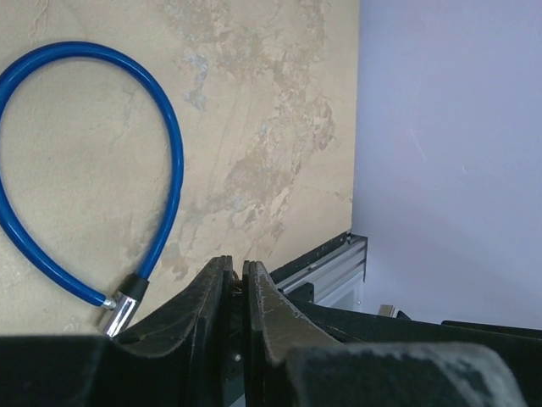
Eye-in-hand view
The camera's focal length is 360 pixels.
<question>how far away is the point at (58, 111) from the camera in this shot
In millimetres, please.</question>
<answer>284</answer>
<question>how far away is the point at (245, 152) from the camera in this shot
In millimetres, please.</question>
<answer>453</answer>
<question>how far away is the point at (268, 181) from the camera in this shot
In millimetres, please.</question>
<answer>498</answer>
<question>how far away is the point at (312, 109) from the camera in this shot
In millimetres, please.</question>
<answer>550</answer>
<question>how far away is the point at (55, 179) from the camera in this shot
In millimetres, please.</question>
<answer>290</answer>
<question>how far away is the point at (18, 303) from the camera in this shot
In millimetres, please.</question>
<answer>283</answer>
